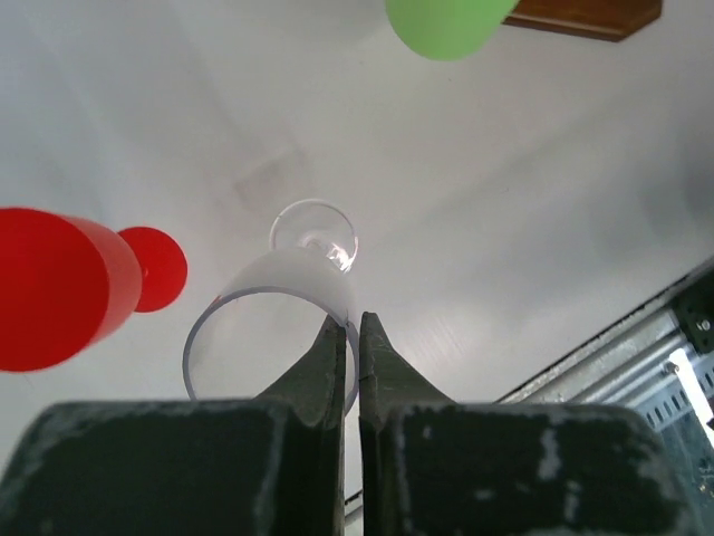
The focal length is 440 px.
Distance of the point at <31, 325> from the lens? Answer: Approximately 22.5 centimetres.
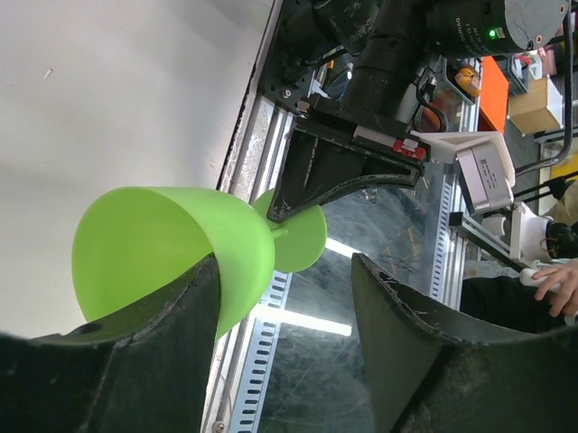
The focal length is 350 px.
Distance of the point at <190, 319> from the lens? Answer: Approximately 9.7 centimetres.
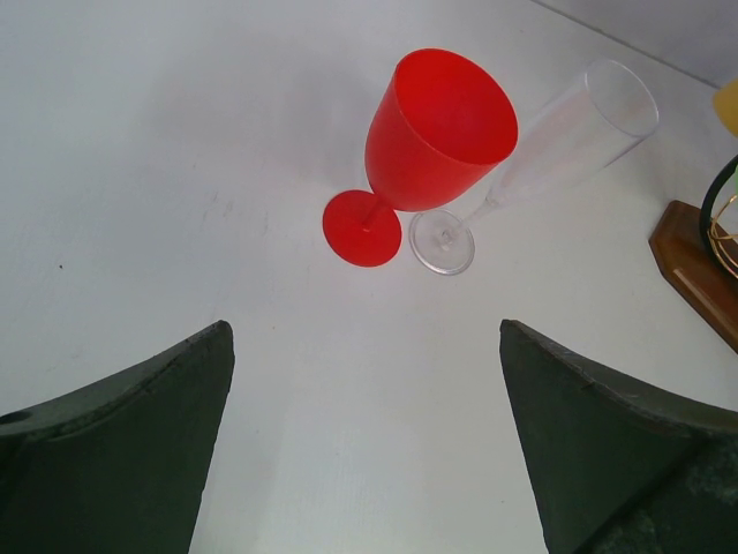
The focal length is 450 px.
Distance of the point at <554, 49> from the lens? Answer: Approximately 60.4 centimetres.
